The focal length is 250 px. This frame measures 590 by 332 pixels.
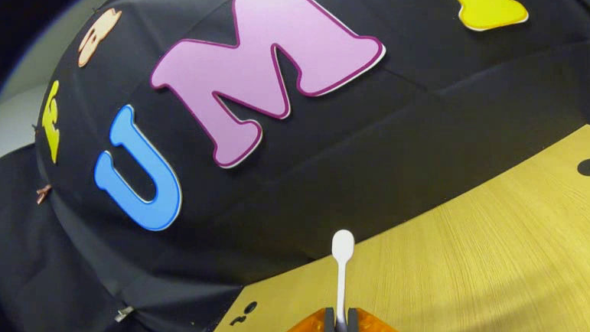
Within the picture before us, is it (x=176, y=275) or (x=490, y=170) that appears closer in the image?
(x=490, y=170)

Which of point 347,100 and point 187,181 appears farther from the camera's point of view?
point 187,181

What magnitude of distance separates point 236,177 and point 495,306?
1.604 ft

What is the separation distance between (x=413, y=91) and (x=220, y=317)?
95.9 centimetres

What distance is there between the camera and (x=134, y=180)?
536 millimetres

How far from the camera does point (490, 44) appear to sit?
10.64 inches

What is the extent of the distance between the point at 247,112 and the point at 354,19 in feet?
0.838

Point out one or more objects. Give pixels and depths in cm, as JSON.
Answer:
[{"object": "brush", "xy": [343, 259], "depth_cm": 14.3}]

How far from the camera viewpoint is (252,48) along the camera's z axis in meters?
0.373

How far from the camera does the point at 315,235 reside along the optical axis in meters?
0.521

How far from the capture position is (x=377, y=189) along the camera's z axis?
0.441m

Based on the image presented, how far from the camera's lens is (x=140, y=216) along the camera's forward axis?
58.7 cm

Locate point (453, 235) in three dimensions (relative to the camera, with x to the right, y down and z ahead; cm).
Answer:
(25.6, 12.0, 32.3)

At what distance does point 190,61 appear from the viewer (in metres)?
0.400

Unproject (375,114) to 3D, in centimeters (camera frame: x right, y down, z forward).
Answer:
(12.8, -10.0, 38.2)

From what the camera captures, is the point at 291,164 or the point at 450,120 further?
the point at 291,164

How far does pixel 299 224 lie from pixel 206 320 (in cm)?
65.8

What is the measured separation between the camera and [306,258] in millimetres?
561
